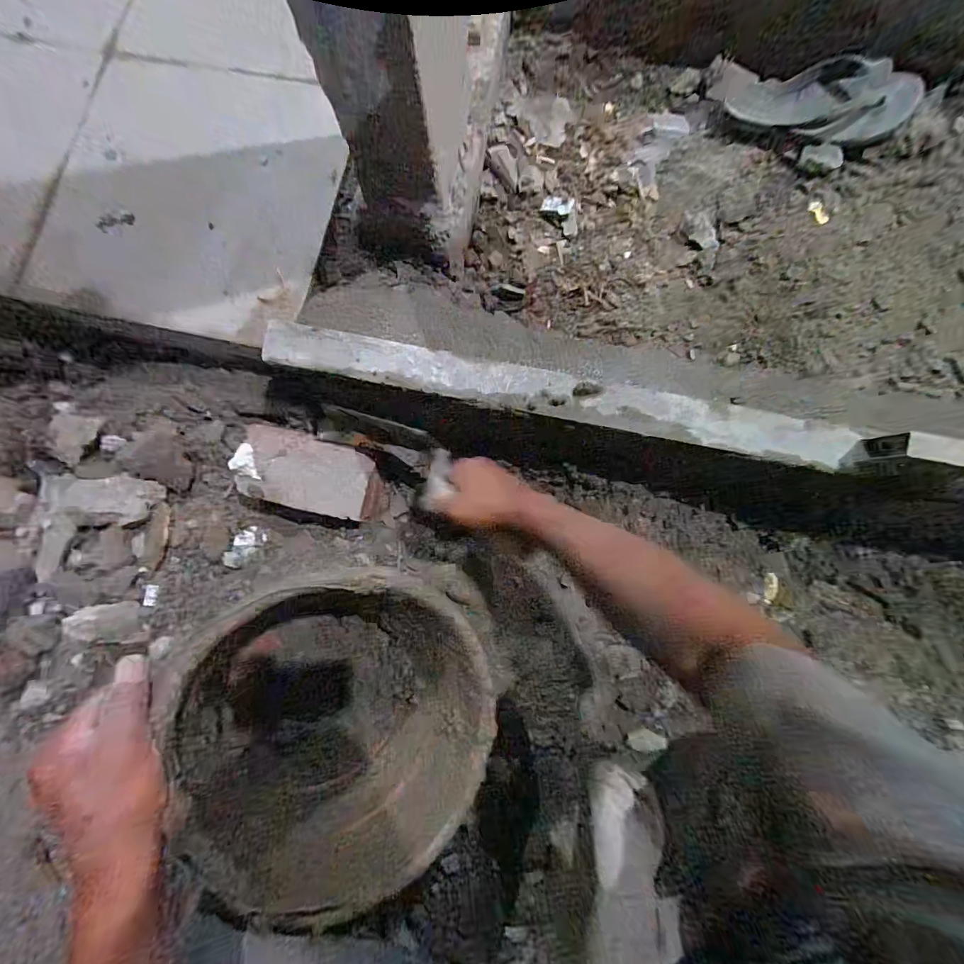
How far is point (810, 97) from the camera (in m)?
0.599
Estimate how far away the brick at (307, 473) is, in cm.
57.7
